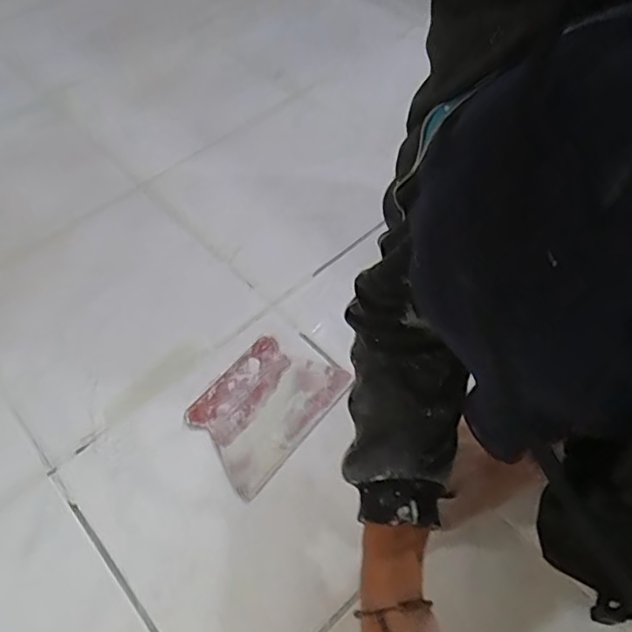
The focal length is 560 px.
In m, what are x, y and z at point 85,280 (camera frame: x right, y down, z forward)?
(-0.305, -0.047, 0.744)

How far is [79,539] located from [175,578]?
10.7cm

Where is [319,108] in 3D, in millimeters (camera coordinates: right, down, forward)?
(6, -336, 910)

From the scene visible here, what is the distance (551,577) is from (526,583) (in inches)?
0.91

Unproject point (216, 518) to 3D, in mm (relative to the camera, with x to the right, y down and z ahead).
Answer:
(-97, 198, 549)

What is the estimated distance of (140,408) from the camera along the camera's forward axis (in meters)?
0.625

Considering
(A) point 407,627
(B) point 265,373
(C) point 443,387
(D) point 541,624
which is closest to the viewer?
(A) point 407,627

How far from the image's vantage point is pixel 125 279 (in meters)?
0.734

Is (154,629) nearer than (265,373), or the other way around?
(154,629)

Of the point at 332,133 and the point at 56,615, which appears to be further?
the point at 332,133

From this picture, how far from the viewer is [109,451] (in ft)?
1.951

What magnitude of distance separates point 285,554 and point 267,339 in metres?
0.237

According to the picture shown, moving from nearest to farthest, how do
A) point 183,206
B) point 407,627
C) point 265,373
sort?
point 407,627 → point 265,373 → point 183,206

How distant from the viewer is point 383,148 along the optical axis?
32.10 inches

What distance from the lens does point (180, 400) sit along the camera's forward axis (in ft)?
2.051

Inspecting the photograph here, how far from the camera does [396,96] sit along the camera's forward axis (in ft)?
2.828

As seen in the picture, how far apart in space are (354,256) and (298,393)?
0.708ft

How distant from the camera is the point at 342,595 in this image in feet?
1.684

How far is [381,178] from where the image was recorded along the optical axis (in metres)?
0.792

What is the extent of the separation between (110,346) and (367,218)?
369 mm

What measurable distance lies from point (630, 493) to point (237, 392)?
43.1 cm

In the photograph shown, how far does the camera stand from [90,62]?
1082 millimetres

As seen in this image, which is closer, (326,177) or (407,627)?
(407,627)
